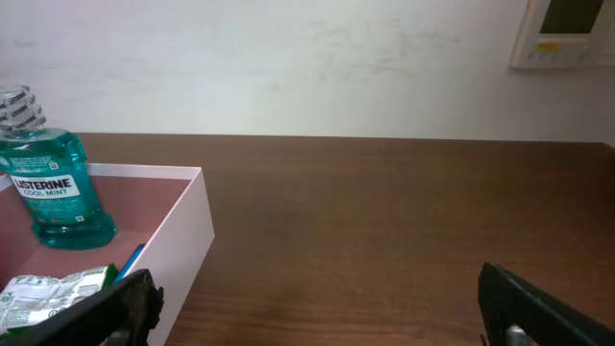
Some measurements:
[request] Looking at the image, is the teal bottle situated on the gripper's left or right?
[reply] left
[request] how far ahead along the gripper direction is the teal bottle
In cm, please.
[reply] 18.7
